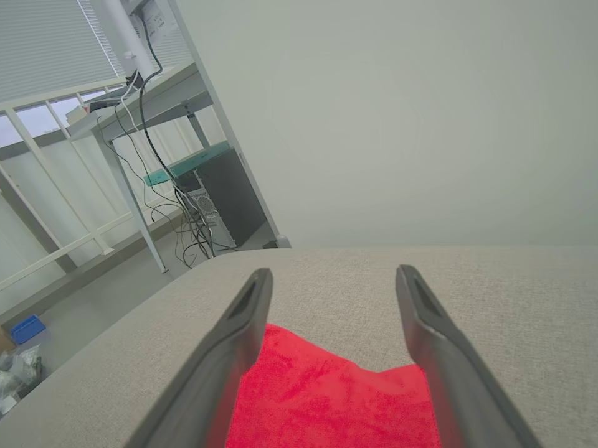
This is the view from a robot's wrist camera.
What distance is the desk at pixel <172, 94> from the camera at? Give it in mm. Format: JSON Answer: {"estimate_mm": 1036}
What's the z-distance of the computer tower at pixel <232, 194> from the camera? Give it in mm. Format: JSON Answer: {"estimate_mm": 1651}
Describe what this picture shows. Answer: A gripper's two fingers reach over a red cloth lying on a beige surface, with a pale wall, a desk and tangled cables in the background.
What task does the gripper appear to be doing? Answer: Probably handling or folding a cloth
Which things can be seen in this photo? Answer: A red cloth, two gripper fingers, a speckled tabletop, a desk with hanging cables, a dark computer tower, a railing and window blinds.
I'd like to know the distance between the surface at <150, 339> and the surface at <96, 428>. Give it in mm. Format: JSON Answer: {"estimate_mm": 144}
